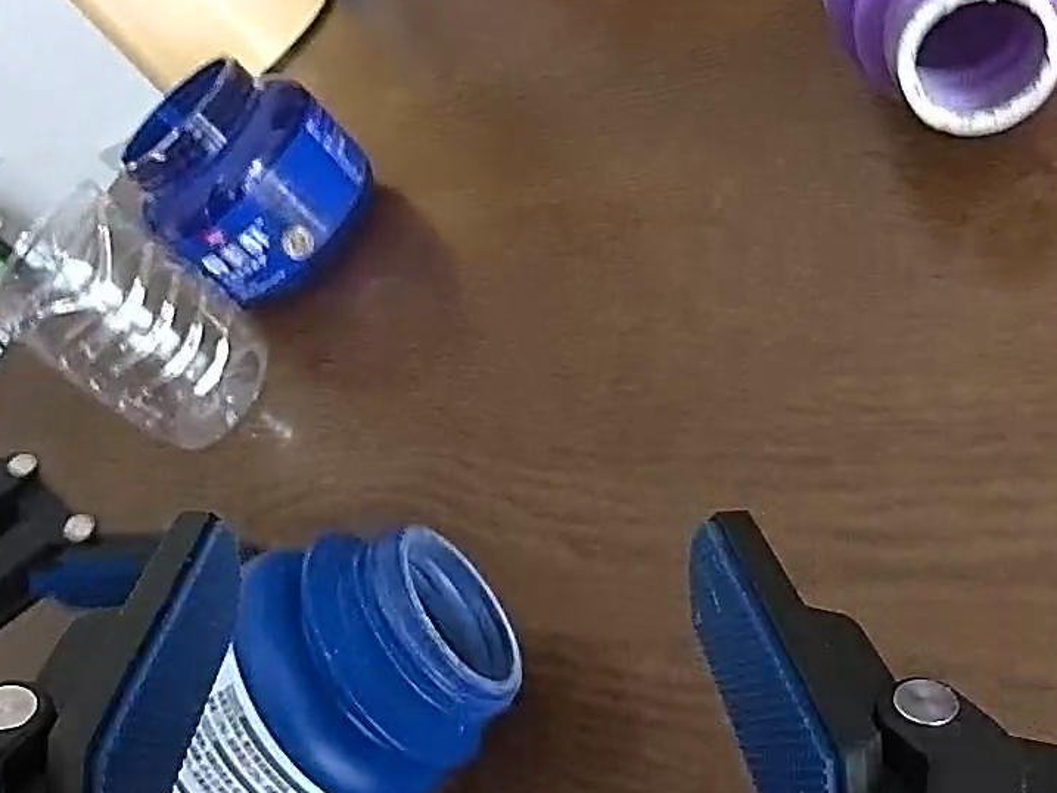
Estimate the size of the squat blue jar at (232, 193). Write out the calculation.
True span ≈ 7.9 cm
Opposite edges: (175, 251), (321, 105)
Span in pixels = √((321 − 175)² + (251 − 105)²) = 206 px
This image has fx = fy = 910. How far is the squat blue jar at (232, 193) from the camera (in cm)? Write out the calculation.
Depth = focal length × true span / span in pixels = 910 × 7.9 / 206 = 34.9 cm
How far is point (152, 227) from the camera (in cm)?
32.6
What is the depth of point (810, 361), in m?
0.196
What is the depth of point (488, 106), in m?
0.362
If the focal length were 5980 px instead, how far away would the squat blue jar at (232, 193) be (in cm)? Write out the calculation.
Depth = focal length × true span / span in pixels = 5980 × 7.9 / 206 = 229.3 cm
